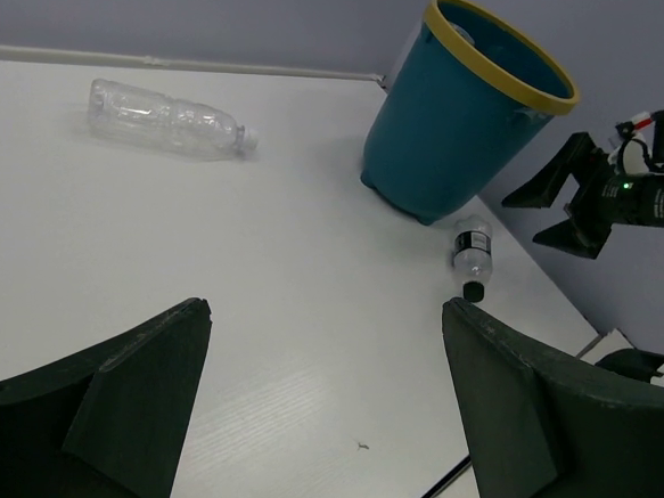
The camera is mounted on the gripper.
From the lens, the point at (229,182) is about 60.2 centimetres away.
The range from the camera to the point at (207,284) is 48.9 centimetres.
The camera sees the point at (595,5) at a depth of 71.2 centimetres.
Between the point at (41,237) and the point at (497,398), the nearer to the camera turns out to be the point at (497,398).
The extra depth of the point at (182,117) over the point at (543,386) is 50.8 centimetres.
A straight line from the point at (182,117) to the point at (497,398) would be 57.5 centimetres long.
